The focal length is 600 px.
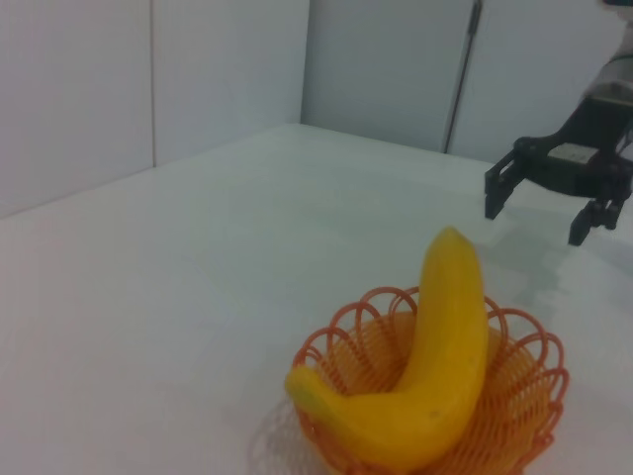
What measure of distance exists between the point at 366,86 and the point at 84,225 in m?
0.60

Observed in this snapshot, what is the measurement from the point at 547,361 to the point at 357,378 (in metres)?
0.15

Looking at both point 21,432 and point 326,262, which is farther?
point 326,262

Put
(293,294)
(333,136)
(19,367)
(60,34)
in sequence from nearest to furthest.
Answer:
(19,367) → (293,294) → (60,34) → (333,136)

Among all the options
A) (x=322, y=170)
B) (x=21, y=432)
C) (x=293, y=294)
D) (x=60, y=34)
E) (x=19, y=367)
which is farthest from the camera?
(x=322, y=170)

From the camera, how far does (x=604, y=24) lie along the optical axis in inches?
33.09

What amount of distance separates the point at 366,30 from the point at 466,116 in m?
0.21

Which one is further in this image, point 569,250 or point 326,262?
point 569,250

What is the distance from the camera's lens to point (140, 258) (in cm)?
49.6

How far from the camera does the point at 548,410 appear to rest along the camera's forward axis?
29.7 cm

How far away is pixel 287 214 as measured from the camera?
623 millimetres

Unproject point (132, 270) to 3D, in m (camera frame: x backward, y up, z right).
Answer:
(-0.476, -0.024, -0.140)

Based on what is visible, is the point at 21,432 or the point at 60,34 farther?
the point at 60,34

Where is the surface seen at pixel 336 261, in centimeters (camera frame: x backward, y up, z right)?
(-52.8, -1.9, 2.4)

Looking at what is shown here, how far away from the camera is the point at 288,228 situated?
58.9cm

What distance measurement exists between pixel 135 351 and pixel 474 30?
74.7cm

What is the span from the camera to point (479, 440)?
12.31 inches

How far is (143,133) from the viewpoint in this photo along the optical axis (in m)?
0.69

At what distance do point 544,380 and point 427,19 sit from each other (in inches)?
29.07

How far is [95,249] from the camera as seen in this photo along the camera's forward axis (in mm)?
503

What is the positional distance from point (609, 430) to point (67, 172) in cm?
51.2

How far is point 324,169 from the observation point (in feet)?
2.60

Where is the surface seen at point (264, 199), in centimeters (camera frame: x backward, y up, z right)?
(-66.3, 4.5, -5.0)
